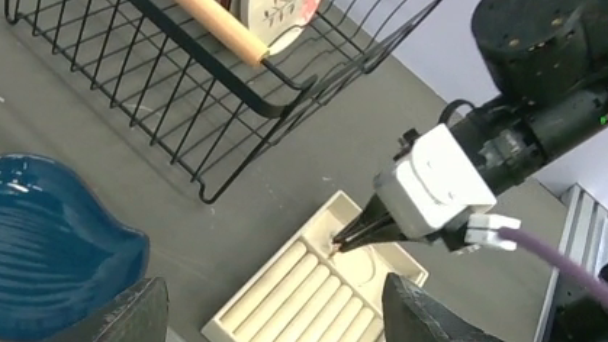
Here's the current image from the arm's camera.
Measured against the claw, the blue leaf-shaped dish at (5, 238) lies left.
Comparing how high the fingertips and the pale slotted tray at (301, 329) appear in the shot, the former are higher.
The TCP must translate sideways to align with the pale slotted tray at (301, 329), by 0.027 m right.
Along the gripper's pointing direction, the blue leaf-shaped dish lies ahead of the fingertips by 0.186 m.
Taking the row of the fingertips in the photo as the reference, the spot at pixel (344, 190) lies above it.
